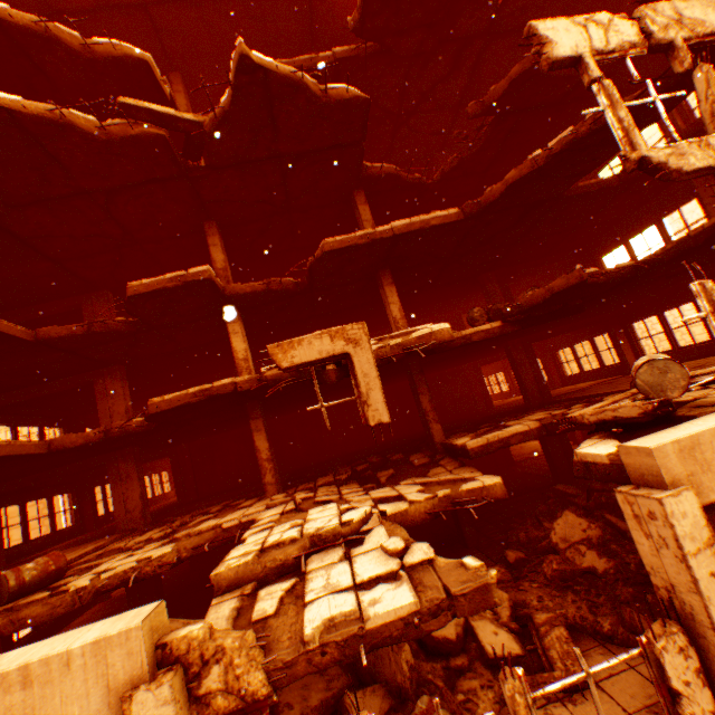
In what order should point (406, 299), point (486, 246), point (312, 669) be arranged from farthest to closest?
point (406, 299)
point (486, 246)
point (312, 669)

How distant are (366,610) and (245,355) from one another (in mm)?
8488

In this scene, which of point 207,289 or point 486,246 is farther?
point 486,246

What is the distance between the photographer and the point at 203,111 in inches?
561

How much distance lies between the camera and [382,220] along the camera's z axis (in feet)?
48.1

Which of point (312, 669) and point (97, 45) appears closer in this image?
point (312, 669)

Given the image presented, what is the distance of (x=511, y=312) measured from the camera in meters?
9.19

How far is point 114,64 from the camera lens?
8609mm

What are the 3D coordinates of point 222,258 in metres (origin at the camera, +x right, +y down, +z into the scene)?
(-4.26, -3.13, 11.30)

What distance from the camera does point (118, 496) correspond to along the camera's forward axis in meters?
12.1

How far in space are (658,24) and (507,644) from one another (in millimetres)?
9326

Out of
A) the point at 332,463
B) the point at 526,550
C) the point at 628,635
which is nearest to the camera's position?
the point at 628,635

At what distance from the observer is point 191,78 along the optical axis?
42.5ft

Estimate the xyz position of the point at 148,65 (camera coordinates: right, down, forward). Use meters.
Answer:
(-5.15, -7.18, 8.79)

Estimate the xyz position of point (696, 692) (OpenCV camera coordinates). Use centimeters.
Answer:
(315, 311, 332)

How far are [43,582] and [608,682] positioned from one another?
30.4 ft

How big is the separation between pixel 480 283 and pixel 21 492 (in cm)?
1983

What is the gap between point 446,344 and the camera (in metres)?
9.15

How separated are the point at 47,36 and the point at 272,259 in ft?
27.4

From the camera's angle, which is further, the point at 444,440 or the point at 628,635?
the point at 444,440

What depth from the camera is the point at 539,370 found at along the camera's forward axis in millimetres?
14258

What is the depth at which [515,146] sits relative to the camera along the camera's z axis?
12336mm

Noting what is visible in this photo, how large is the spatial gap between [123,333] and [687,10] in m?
13.7
